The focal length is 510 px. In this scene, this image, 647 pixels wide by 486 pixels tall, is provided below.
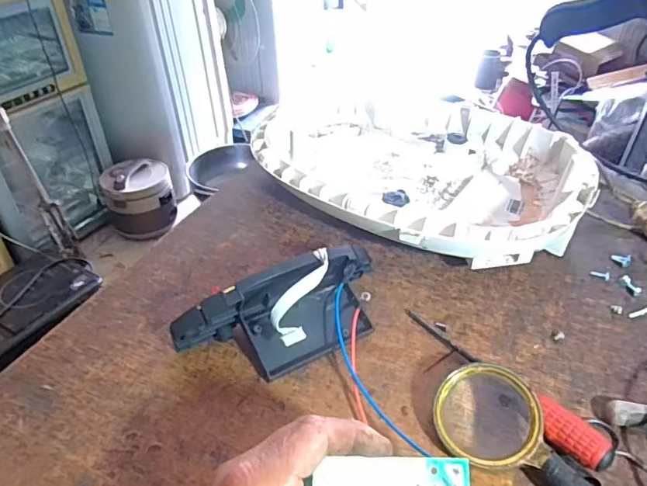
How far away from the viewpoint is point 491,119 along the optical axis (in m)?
0.613

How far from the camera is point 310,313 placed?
1.339 feet

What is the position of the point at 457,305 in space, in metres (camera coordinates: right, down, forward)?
(0.115, 0.054, 0.440)

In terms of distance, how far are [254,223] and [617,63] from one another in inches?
83.35

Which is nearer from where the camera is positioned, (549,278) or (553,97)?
(549,278)

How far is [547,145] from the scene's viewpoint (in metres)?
0.561

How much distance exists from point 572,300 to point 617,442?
0.443 feet

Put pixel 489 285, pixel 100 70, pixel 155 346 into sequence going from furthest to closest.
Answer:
1. pixel 100 70
2. pixel 489 285
3. pixel 155 346

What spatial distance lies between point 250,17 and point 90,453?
2215 mm

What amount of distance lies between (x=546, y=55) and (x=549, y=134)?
193.9 centimetres

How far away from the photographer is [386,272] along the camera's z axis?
0.469 meters

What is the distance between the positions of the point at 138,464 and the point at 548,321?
1.084 ft

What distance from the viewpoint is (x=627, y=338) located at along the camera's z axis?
41.6 centimetres

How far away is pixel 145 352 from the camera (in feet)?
1.300

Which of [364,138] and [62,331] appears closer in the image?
[62,331]

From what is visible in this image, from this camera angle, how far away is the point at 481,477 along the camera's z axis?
327 mm

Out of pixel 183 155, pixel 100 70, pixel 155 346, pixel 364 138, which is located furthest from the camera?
pixel 183 155

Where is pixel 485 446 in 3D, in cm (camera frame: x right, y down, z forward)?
(10.8, 13.5, 34.2)

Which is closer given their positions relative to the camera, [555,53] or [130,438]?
[130,438]

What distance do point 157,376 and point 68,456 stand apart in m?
0.075

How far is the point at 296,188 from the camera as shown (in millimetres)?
501

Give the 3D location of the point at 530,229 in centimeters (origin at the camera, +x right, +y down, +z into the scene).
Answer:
(16.9, -1.1, 42.1)

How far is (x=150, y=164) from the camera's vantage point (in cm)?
176.0
